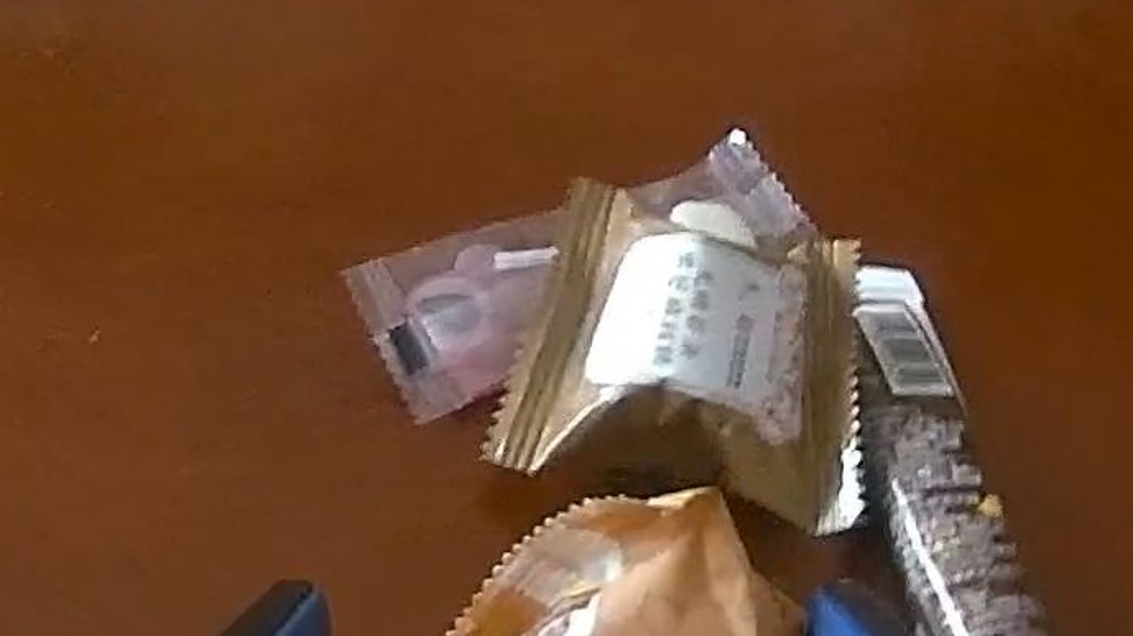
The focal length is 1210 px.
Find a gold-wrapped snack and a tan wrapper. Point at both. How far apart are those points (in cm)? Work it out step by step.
Gold-wrapped snack: at (678, 354), depth ≈ 21.7 cm
Tan wrapper: at (632, 628), depth ≈ 15.5 cm
Gap in the image plane ≈ 3.6 cm
Depth gap = 21.7 - 15.5 = 6.2 cm
Total distance = sqrt(gap in the image plane^2 + depth gap^2) = sqrt(3.6^2 + 6.2^2) = 7.2 cm
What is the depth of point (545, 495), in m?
0.228
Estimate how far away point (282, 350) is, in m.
0.242
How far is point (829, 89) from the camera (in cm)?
32.8
